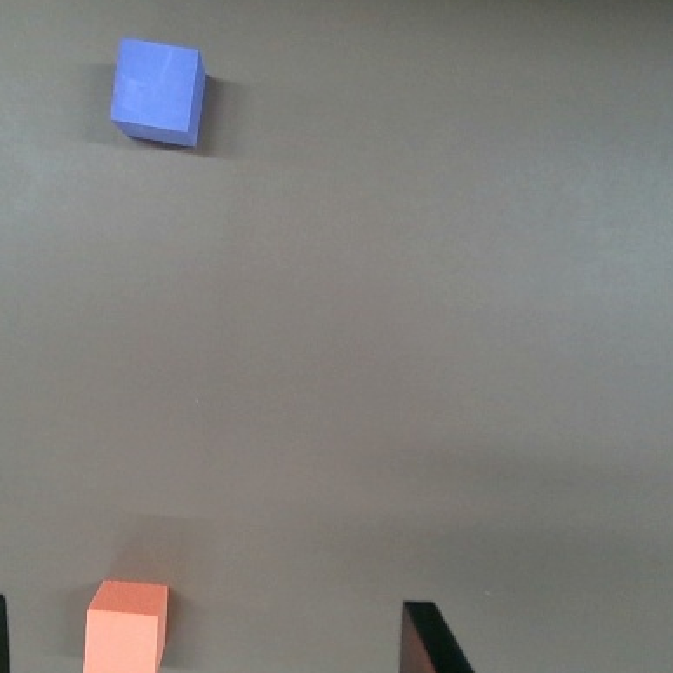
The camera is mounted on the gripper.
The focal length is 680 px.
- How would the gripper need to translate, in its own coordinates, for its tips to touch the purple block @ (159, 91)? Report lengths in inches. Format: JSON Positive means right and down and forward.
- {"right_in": -2, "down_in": -9, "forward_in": 15}
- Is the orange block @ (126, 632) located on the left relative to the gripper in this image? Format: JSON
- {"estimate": true}
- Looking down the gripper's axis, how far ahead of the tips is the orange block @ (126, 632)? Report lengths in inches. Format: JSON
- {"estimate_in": 15}
